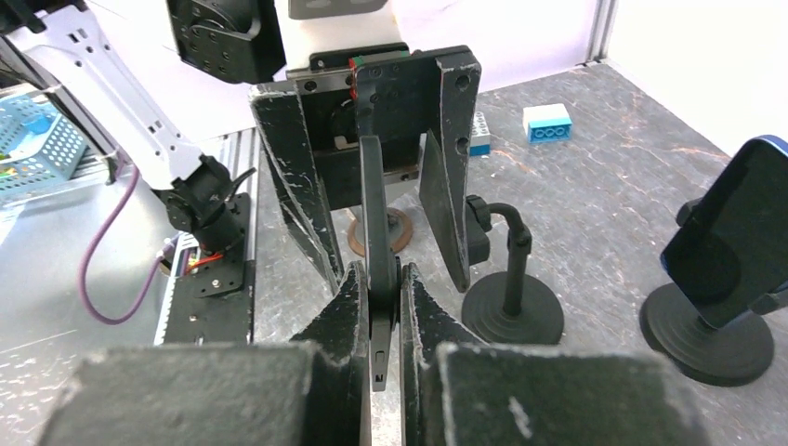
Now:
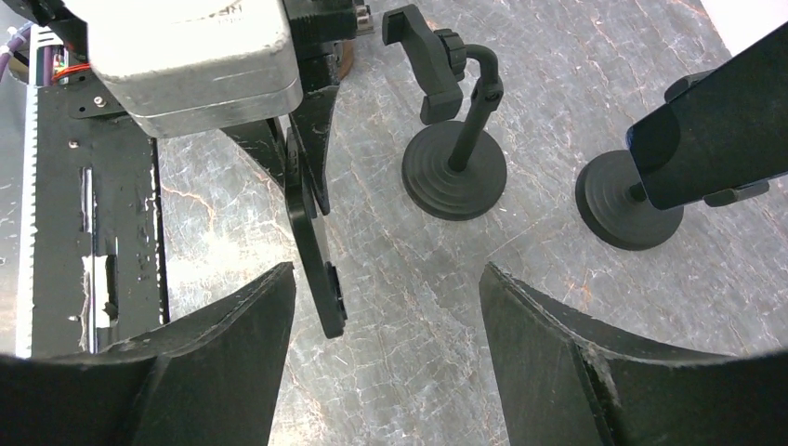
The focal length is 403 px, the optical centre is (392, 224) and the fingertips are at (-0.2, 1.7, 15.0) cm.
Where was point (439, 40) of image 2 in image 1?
[465, 203]
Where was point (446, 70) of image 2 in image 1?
[473, 223]
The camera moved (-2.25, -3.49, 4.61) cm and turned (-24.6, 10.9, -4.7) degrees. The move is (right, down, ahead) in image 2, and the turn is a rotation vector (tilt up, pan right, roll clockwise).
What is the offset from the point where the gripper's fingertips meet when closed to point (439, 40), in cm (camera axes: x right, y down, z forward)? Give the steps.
In image 1: (465, 203)
Lens distortion: small
With the camera's turn undone = (465, 203) rotated by (24.6, -10.9, 4.7) degrees = (400, 19)
Shift in x = 400 − 439 = -39 px
Pixels from centre = 400 − 392 = 8 px
Depth = (focal length × move right − pixels from centre × move ahead) ÷ shift = (403 × (-2.25) − 8 × 4.61) ÷ (-39) = (-906.75 − 36.88) ÷ (-39) = -943.63 ÷ (-39) = 24.2 cm
Right of the camera = (x − centre x) × depth ÷ focal length = (439 − 392) × 24.2 ÷ 403 = 2.8 cm
Down from the camera = (y − centre y) × depth ÷ focal length = (40 − 224) × 24.2 ÷ 403 = -11.0 cm
Offset = (right, down, depth) − fingertips = (2.8, -11.0, 24.2) − (-0.2, 1.7, 15.0) = (3.0, -12.7, 9.2) cm
If I closed now, would that point be between the fingertips? no
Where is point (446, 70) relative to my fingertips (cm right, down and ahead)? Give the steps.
In image 1: (473, 223)
Lens distortion: small
With the camera's turn undone = (473, 223) rotated by (24.6, -10.9, 4.7) degrees = (406, 44)
Shift in x = 406 − 446 = -40 px
Pixels from centre = 406 − 392 = 14 px
Depth = (focal length × move right − pixels from centre × move ahead) ÷ shift = (403 × (-2.25) − 14 × 4.61) ÷ (-40) = (-906.75 − 64.54) ÷ (-40) = -971.29 ÷ (-40) = 24.3 cm
Right of the camera = (x − centre x) × depth ÷ focal length = (446 − 392) × 24.3 ÷ 403 = 3.3 cm
Down from the camera = (y − centre y) × depth ÷ focal length = (70 − 224) × 24.3 ÷ 403 = -9.3 cm
Offset = (right, down, depth) − fingertips = (3.3, -9.3, 24.3) − (-0.2, 1.7, 15.0) = (3.5, -11.0, 9.3) cm
If I closed now, would that point be between the fingertips? no
